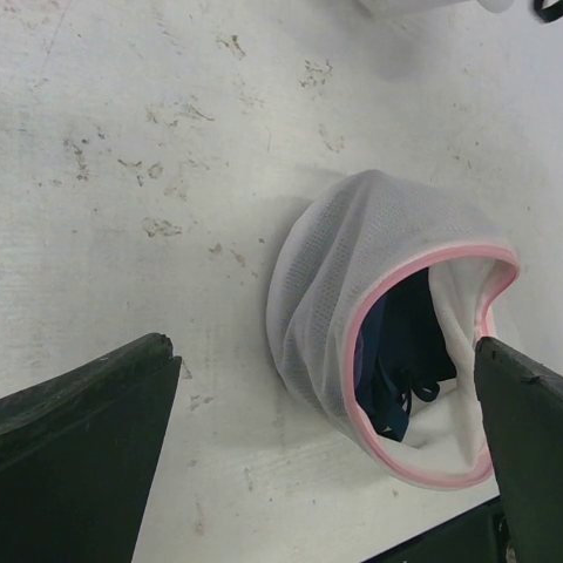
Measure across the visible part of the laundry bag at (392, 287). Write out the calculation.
True size ~ 14.1 cm
Endpoints: (370, 456), (407, 181)
Size in pixels = sqrt((407 - 370)**2 + (456 - 181)**2) = 277 px
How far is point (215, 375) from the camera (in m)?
0.294
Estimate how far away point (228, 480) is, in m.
0.292
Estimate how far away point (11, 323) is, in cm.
23.1
